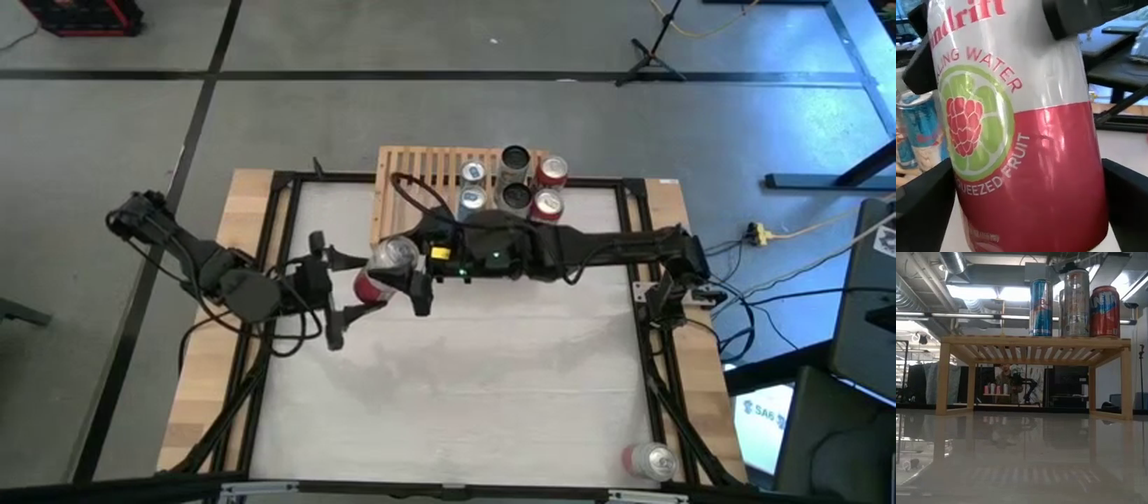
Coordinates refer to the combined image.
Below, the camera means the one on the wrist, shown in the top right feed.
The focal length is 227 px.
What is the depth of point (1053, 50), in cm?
7.5
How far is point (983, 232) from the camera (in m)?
0.080
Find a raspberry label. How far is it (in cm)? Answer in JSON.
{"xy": [964, 126], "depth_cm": 7.9}
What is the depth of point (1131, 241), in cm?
7.6
